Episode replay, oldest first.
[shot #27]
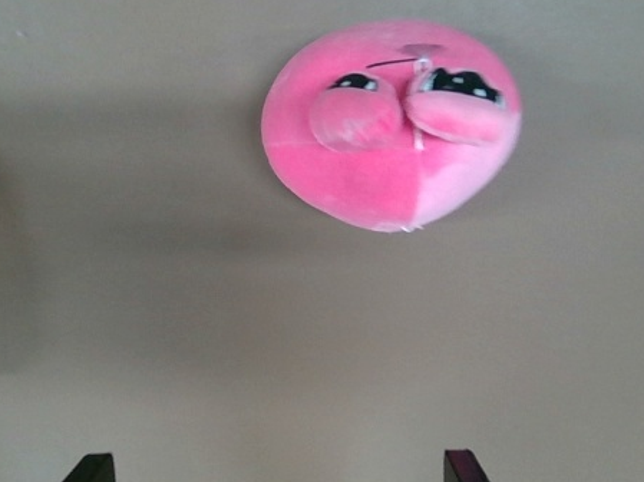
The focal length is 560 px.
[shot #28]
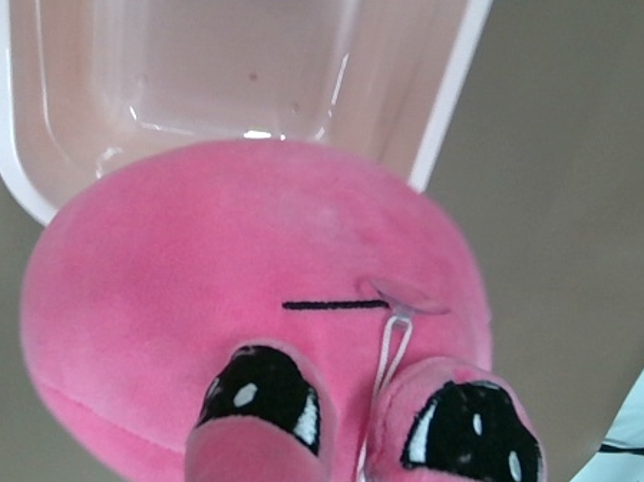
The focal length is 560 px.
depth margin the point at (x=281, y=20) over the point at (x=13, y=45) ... 5.6 inches
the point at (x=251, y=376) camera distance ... 5.4 inches
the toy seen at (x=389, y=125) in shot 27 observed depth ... 12.2 inches
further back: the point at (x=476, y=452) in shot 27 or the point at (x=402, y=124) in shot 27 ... the point at (x=476, y=452) in shot 27
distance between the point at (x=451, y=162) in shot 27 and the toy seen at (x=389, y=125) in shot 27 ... 2.6 inches
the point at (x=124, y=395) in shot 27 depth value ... 23.5 inches
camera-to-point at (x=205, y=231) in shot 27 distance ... 20.8 inches
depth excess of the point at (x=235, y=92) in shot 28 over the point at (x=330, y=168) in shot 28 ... 8.1 inches
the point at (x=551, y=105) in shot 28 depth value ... 18.8 inches
